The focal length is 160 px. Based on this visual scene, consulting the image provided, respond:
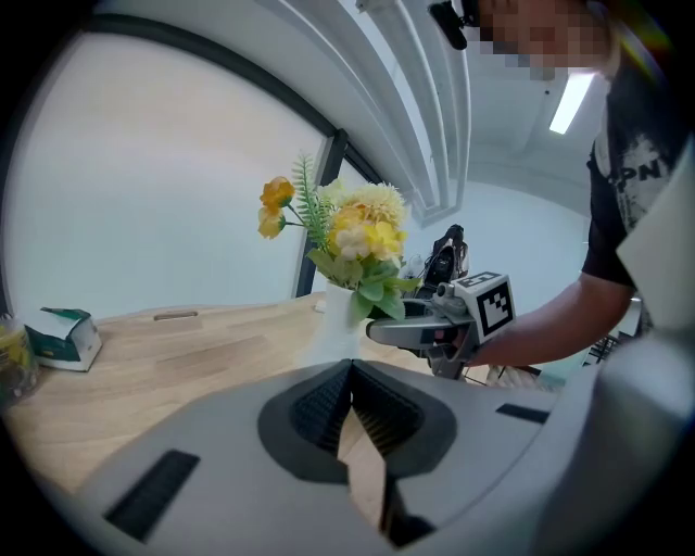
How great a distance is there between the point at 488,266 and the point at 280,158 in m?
2.742

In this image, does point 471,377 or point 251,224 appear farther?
point 251,224

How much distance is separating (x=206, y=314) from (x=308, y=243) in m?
0.750

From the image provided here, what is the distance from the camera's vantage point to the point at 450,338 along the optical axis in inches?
6.73

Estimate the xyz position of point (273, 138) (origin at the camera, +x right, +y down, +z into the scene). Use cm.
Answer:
(-39.5, -73.1, 65.7)

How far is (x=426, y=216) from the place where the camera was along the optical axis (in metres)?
2.346

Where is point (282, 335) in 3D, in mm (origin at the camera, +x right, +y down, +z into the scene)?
(-168, 145, 388)

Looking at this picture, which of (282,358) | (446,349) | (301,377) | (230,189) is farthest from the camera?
(230,189)

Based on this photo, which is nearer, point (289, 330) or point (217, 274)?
point (289, 330)

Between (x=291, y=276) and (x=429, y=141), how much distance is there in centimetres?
146.5

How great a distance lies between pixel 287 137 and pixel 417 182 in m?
1.452

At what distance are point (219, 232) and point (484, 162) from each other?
134.52 inches

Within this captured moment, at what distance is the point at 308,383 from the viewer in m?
0.074

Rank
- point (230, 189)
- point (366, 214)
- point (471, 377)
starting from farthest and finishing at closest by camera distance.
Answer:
point (230, 189), point (471, 377), point (366, 214)

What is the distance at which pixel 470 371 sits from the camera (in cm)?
37.6

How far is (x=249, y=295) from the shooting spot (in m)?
0.859

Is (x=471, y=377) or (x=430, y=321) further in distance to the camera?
(x=471, y=377)

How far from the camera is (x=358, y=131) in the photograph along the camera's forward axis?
2.832 feet

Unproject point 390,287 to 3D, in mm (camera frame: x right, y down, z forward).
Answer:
(44, 10, 171)

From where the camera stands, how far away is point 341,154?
962mm

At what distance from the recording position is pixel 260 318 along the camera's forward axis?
0.433 metres

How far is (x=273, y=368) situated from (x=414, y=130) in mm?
1567

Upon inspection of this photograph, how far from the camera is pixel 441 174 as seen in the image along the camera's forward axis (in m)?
1.365
